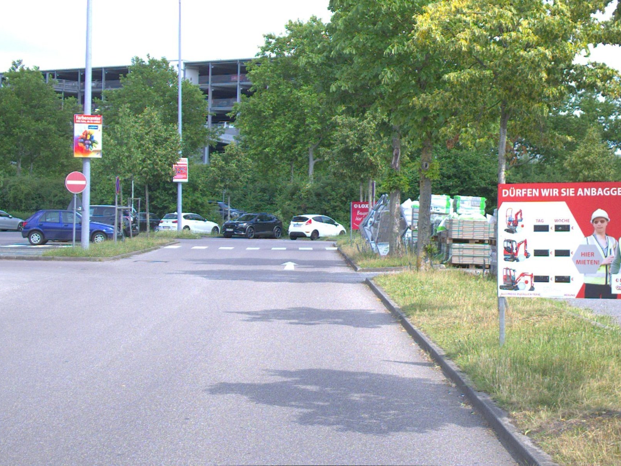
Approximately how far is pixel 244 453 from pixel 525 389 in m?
2.73

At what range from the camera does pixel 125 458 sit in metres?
8.04

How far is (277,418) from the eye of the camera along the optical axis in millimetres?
9742

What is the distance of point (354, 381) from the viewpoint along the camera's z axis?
38.7 ft

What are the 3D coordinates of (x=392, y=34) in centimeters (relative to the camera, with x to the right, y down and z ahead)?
(158, -380, 2559)

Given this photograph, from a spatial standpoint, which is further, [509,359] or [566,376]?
[509,359]

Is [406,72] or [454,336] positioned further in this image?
[406,72]

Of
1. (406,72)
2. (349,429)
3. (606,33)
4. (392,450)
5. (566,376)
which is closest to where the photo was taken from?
(392,450)

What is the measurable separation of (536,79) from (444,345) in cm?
318

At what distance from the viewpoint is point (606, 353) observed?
11.4m

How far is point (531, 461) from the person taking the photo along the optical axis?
7872 mm

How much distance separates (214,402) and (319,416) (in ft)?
3.41

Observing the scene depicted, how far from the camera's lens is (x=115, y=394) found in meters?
10.8

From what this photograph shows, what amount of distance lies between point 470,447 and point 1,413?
11.4ft

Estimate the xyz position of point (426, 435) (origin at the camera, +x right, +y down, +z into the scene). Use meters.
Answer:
(0.79, 1.36, 9.05)

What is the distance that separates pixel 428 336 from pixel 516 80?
10.2ft

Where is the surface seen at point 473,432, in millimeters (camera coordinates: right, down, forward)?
(1118, 1355, 9118)

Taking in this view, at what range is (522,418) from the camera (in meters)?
9.06

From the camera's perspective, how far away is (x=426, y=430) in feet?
30.2

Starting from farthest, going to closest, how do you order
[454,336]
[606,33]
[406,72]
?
1. [406,72]
2. [606,33]
3. [454,336]

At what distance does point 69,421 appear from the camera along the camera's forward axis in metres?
9.46

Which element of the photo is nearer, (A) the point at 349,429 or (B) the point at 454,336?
(A) the point at 349,429

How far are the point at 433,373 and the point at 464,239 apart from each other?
19.2 m
